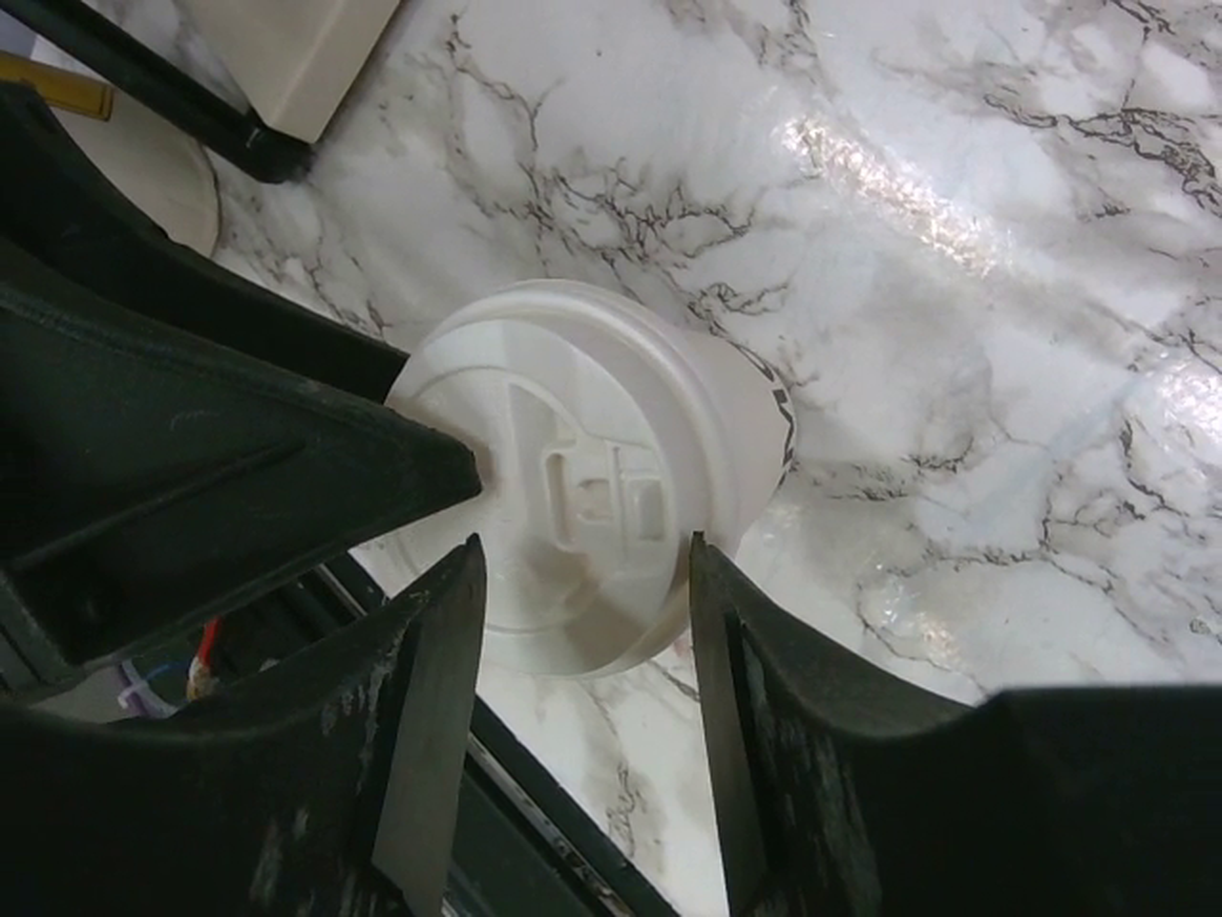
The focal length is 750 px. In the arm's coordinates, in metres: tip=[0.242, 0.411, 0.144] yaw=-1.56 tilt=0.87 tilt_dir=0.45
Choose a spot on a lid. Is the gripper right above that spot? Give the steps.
Lid: pixel (590, 402)
Where the gripper would land: (594, 557)
Gap right in the picture: about 0.002 m
Gap up in the picture: about 0.032 m
Picture right, in the arm's axes = (cos(yaw), sin(yaw)) = (cos(-1.56), sin(-1.56)) = (0.011, -1.000)
Picture up, in the arm's axes = (-sin(yaw), cos(yaw)) = (1.000, 0.011)
Move = gap right * picture right + gap up * picture up = 0.002 * (0.011, -1.000) + 0.032 * (1.000, 0.011) = (0.032, -0.002) m
New position = tip + move = (0.242, 0.411) + (0.032, -0.002) = (0.274, 0.409) m
Length of the move = sqrt(0.032^2 + (-0.002)^2) = 0.032 m
Lined up (within 0.02 m)? 0.032 >= 0.02, so no
